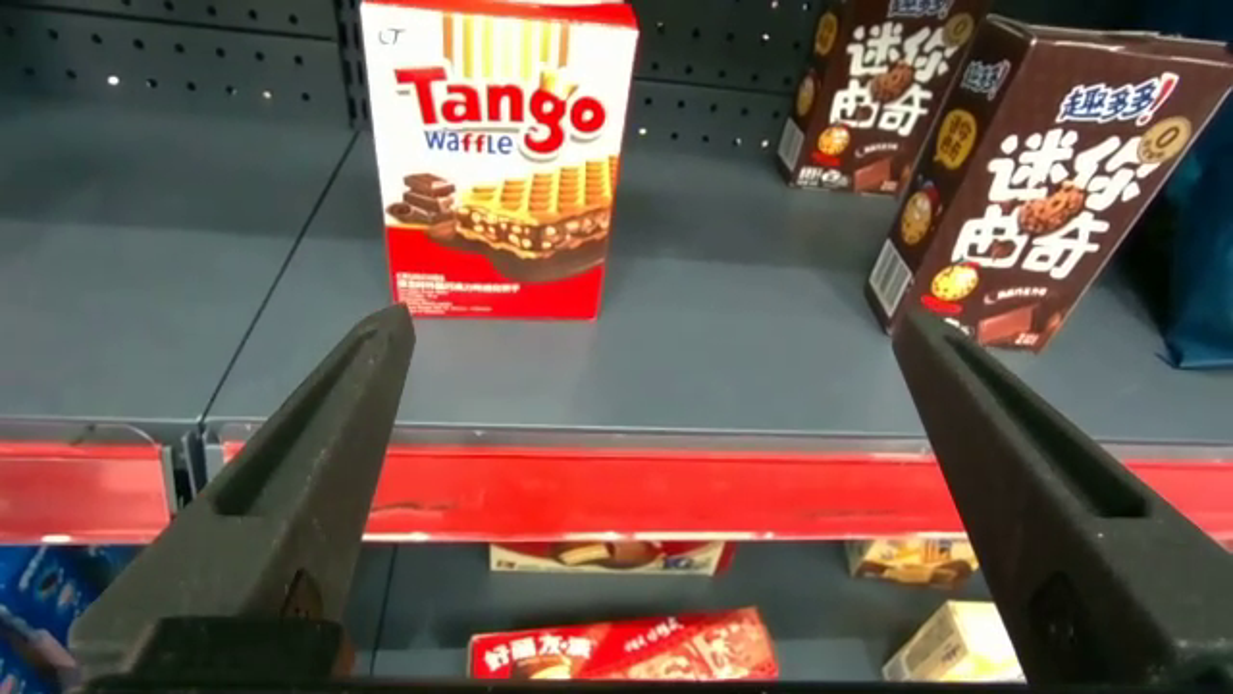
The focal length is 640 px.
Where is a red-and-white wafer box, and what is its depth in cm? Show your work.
Position in the image: (498, 155)
Edge pixels: (376, 160), (619, 160)
Size in pixels = 619 - 376 = 243 px
True size ≈ 9.6 cm
Distance = focal length * true size / size in pixels = 640 * 9.6 / 243 = 25.3 cm
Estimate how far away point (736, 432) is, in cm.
26.9
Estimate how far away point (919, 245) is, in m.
0.310
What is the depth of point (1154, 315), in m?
0.390
